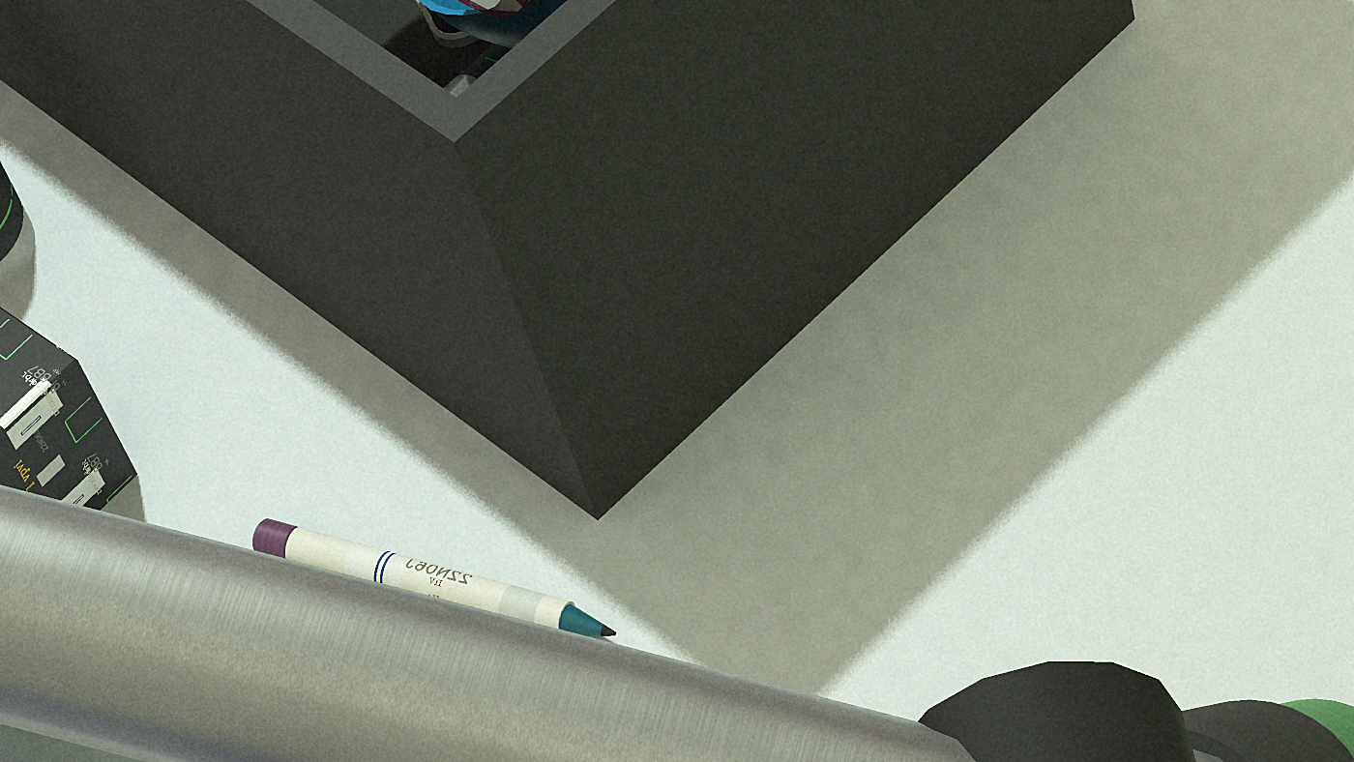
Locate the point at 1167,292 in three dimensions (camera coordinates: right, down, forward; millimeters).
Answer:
(183, -33, 1550)

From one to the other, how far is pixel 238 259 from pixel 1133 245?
0.357 metres

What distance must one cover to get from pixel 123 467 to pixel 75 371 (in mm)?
60

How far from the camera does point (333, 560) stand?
5.047ft

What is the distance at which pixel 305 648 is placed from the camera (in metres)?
1.014

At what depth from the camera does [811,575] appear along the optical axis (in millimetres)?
1506

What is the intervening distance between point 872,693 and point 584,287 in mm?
176

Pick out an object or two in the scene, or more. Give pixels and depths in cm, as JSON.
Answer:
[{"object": "marker", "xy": [422, 577], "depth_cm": 152.4}]

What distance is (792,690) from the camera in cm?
103.5

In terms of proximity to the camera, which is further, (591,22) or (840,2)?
(840,2)

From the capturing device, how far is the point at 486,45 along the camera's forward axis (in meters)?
1.691

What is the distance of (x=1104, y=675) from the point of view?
102.6cm

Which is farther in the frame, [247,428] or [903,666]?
[247,428]

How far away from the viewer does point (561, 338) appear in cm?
146.7

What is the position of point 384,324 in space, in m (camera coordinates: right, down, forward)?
(-0.110, -0.021, 1.571)

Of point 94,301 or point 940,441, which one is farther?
point 94,301

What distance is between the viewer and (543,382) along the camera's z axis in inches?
58.07

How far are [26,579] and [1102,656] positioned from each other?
54.2 centimetres
